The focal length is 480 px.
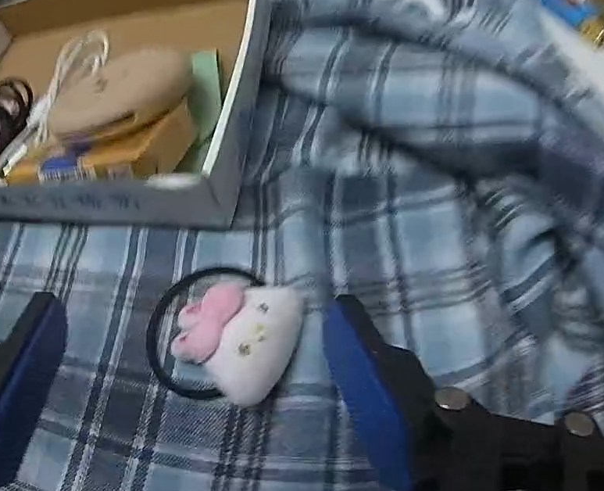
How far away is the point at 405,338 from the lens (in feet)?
0.593

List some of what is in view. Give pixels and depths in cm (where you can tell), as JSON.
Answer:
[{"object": "cardboard box", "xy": [231, 124], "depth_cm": 19.9}, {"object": "plush hair tie", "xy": [247, 343]}, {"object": "plaid shirt", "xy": [466, 202], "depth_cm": 19.6}]

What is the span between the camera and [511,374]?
0.149 meters

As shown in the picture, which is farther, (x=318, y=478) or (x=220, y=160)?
(x=220, y=160)

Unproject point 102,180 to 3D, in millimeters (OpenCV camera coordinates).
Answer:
(-83, -27, 188)

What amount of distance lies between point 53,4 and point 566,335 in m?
0.393

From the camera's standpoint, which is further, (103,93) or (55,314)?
(103,93)

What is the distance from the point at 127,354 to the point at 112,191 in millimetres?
71

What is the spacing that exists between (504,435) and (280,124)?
196 millimetres

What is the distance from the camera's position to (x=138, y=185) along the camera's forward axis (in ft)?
0.617

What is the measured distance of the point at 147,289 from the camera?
206mm

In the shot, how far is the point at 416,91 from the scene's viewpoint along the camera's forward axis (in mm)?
199

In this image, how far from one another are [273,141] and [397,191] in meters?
0.069

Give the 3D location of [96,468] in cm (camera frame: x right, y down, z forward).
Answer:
(-7.6, 9.3, 16.5)

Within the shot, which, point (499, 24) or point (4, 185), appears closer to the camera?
point (4, 185)

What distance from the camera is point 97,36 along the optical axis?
10.43 inches

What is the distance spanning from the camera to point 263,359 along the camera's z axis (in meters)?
0.157

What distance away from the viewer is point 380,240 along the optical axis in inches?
7.89
